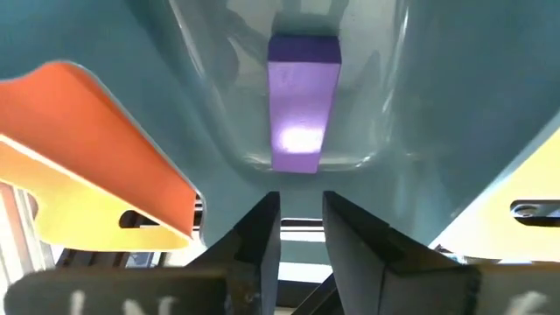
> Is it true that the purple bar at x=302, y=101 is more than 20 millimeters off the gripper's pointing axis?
Yes.
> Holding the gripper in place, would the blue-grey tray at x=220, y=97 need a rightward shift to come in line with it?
Yes.
